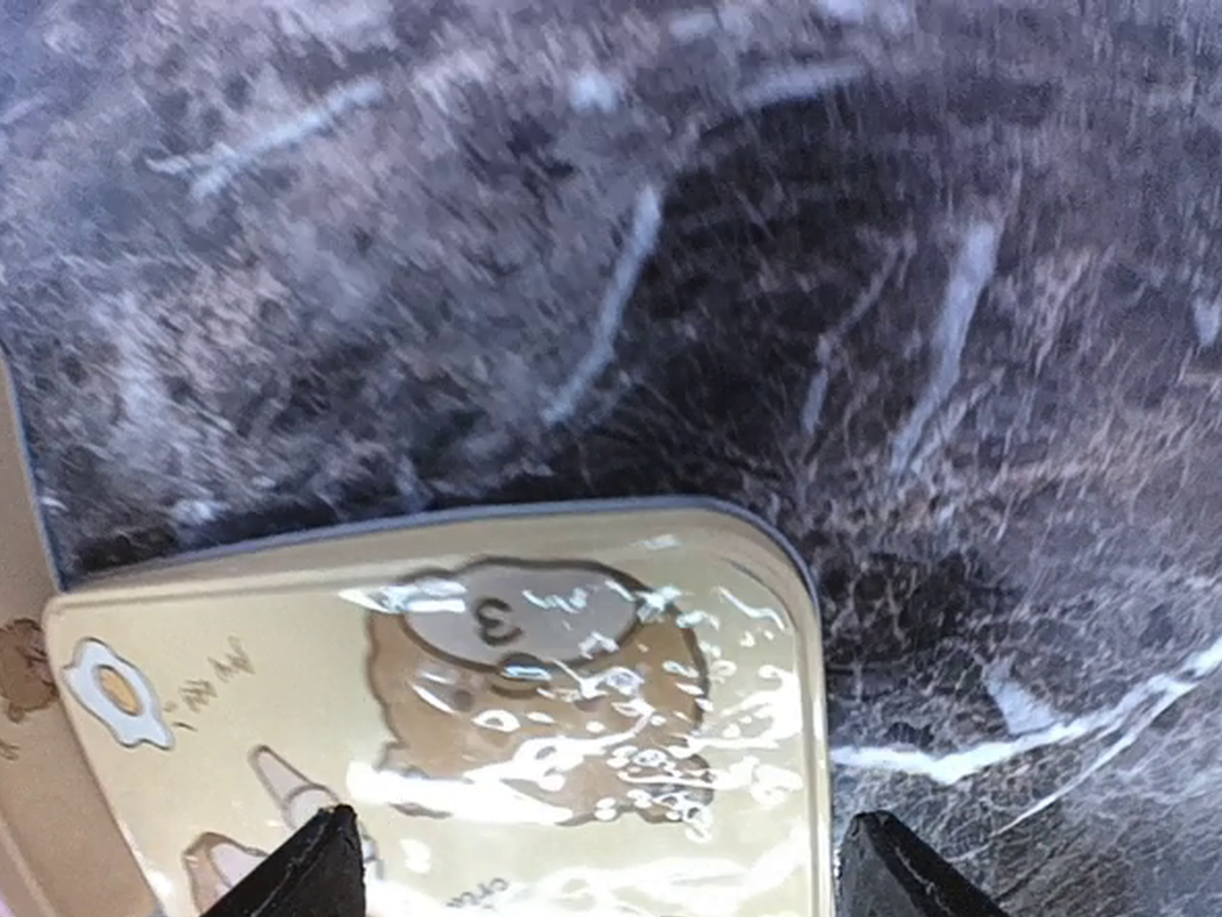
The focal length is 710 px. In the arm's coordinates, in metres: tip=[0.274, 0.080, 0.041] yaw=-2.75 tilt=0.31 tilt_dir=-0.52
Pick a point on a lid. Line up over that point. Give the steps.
Lid: pixel (562, 707)
Spot straight below the gripper: (626, 782)
Error right in the image ≈ -0.010 m
Error up in the image ≈ 0.014 m
Image right, in the arm's axes = (cos(yaw), sin(yaw)) = (cos(-2.75), sin(-2.75)) = (-0.924, -0.382)
Image up, in the arm's axes = (-sin(yaw), cos(yaw)) = (0.382, -0.924)
Move = error right · image right + error up · image up = -0.010 · (-0.924, -0.382) + 0.014 · (0.382, -0.924) = (0.015, -0.009) m
Goal = tip + move = (0.274, 0.080) + (0.015, -0.009) = (0.289, 0.071) m
Length of the move = √(0.015² + (-0.009)²) = 0.017 m
Lined up before the move (within 0.02 m)? 0.017 < 0.02, so yes
